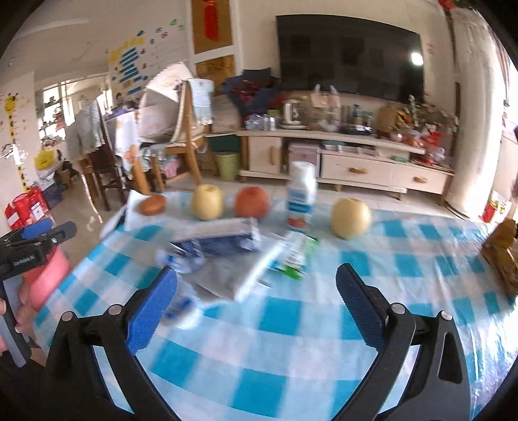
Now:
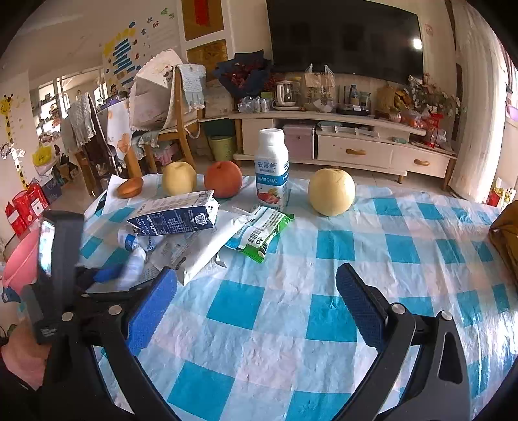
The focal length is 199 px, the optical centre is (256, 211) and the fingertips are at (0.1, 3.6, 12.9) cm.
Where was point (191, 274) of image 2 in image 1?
[240, 292]
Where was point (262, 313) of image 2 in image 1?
[303, 322]
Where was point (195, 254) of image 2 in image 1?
[243, 275]
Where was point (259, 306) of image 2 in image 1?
[300, 317]
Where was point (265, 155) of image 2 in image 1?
[297, 187]
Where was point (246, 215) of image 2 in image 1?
[281, 240]
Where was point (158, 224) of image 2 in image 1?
[204, 247]
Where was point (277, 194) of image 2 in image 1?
[305, 220]
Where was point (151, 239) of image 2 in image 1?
[192, 261]
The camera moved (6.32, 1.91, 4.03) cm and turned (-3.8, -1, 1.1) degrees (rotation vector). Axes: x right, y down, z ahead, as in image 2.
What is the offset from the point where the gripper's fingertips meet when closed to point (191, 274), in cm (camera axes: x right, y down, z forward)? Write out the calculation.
Match in image 1: (240, 292)
Lens distortion: too large to triangulate
Depth by eye: about 21.3 cm
Right of the camera: about -7.5 cm
Down from the camera: about 7.3 cm
From the fingertips = (right, down, depth) - fingertips = (-7.5, 7.3, 21.3) - (0.1, 3.6, 12.9) = (-7.6, 3.7, 8.4) cm
Is that point where the fingertips would close? no
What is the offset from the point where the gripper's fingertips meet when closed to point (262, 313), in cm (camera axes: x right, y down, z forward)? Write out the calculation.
Match in image 1: (303, 322)
Lens distortion: too large to triangulate
Depth by eye: about 19.7 cm
Right of the camera: about 0.7 cm
Down from the camera: about 11.2 cm
From the fingertips = (right, down, depth) - fingertips = (0.7, 11.2, 19.7) - (0.1, 3.6, 12.9) = (0.6, 7.6, 6.8) cm
Is that point where the fingertips would close? no
